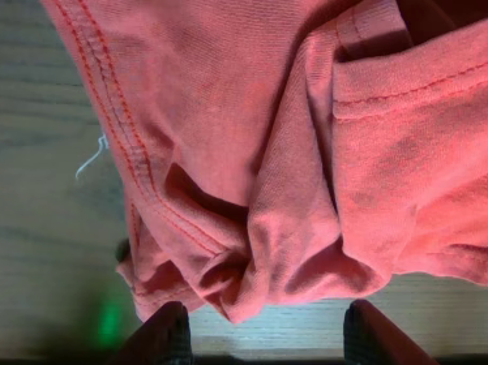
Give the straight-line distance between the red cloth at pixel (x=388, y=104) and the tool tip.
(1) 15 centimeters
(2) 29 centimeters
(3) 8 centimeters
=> (3)
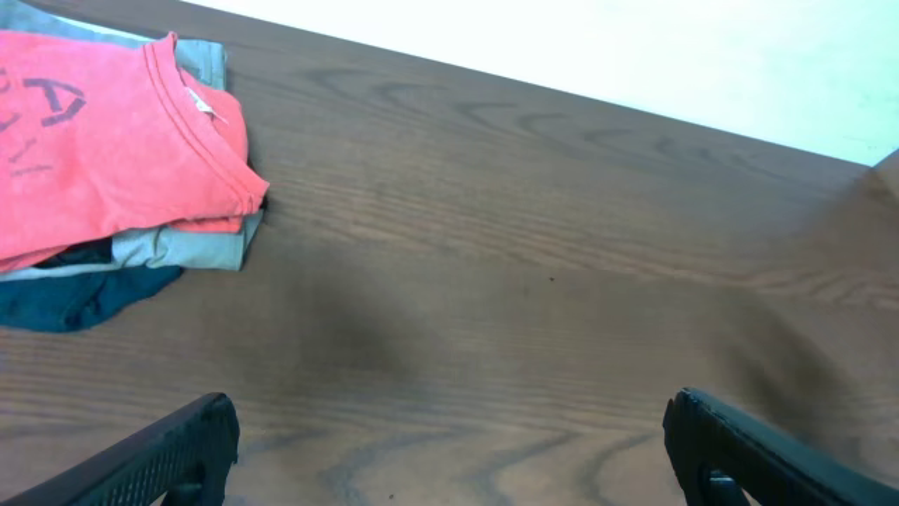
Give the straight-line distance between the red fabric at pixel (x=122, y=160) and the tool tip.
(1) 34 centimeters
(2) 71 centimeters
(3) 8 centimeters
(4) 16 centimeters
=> (1)
